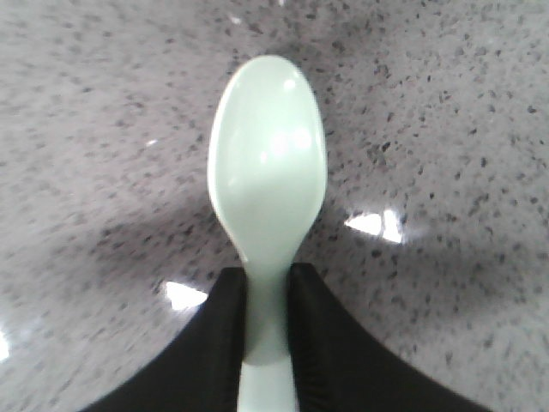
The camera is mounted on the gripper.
(1) How far from the camera would you say the spot at pixel (18, 203) is? No need to be exact.
Solution: about 15 centimeters
(2) Camera distance of the spot at pixel (232, 215)? No need to be exact.
Solution: about 11 centimeters
(3) What's the depth of the spot at pixel (383, 328) in this frame? No need to be exact.
Solution: about 14 centimeters
(4) How far does the camera sit from the spot at pixel (96, 322)? No need to be exact.
Solution: about 15 centimeters
(5) Report the depth value at the spot at pixel (27, 114). No need to be exact.
Solution: about 14 centimeters
